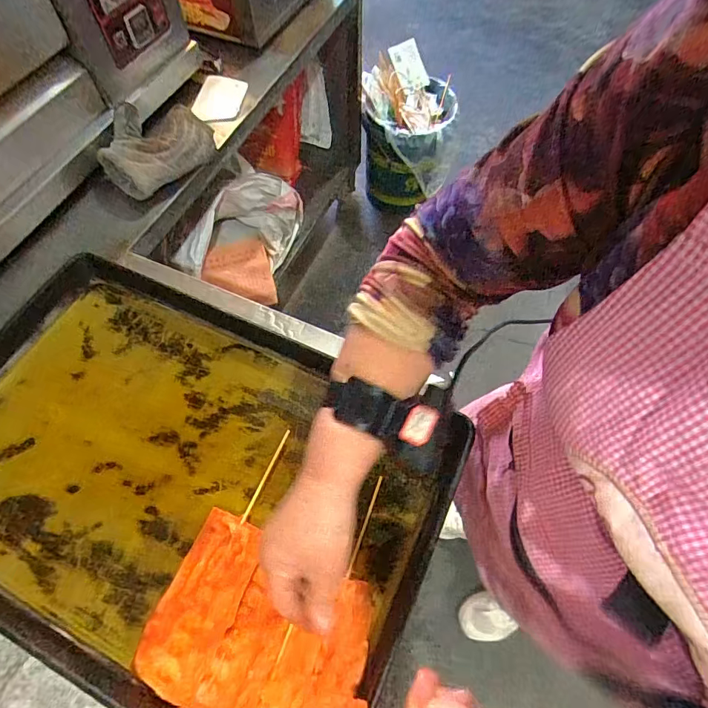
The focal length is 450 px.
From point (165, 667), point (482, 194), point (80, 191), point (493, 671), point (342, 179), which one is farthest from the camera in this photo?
point (342, 179)

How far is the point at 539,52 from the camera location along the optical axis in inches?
89.94

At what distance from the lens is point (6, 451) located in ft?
1.815

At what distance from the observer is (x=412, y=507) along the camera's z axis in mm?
519

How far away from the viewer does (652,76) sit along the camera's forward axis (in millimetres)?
192

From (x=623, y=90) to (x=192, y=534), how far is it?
54.2 centimetres

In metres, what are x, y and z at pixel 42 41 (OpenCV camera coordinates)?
(-0.465, -0.467, 0.671)

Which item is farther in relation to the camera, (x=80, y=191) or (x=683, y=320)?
(x=80, y=191)

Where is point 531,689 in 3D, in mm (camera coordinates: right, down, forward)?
(403, 762, 1019)

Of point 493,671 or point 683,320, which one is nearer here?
point 683,320

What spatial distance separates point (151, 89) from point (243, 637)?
0.902 meters

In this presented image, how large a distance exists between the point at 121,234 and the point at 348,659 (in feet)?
2.335

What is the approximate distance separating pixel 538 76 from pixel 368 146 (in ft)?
4.466

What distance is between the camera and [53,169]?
752 mm

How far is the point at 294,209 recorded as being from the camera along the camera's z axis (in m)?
1.326

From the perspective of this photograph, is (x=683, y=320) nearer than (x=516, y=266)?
Yes

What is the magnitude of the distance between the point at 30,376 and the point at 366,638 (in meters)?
0.534

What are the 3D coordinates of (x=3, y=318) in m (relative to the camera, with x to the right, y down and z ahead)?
(-0.565, -0.057, 0.723)

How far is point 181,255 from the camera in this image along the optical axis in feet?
3.561

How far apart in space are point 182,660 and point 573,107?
55.9cm

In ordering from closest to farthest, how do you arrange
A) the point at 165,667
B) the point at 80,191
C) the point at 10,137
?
the point at 165,667 → the point at 10,137 → the point at 80,191

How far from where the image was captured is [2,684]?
452 mm

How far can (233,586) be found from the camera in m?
0.470
